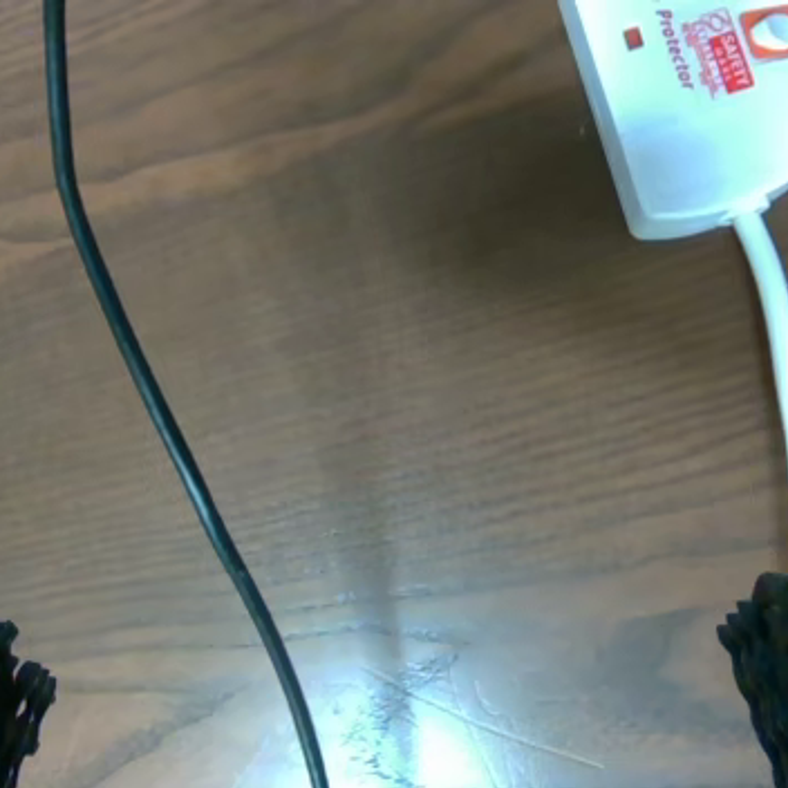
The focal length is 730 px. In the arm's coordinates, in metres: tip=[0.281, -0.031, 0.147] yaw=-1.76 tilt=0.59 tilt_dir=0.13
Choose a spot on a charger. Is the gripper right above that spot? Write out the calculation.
Charger: at (719, 124)
Going straight down, the gripper lands at: (446, 558)
Error right in the picture ≈ 0.085 m
Error up in the picture ≈ 0.131 m
Picture right, in the arm's axes = (cos(yaw), sin(yaw)) = (cos(-1.76), sin(-1.76)) = (-0.188, -0.982)
Picture up, in the arm's axes = (-sin(yaw), cos(yaw)) = (0.982, -0.188)
Move = error right * picture right + error up * picture up = 0.085 * (-0.188, -0.982) + 0.131 * (0.982, -0.188) = (0.113, -0.108) m
Goal = tip + move = (0.281, -0.031) + (0.113, -0.108) = (0.394, -0.139) m
Distance to move = sqrt(0.113^2 + (-0.108)^2) = 0.156 m
Lined up (within 0.02 m)? 0.156 >= 0.02, so no
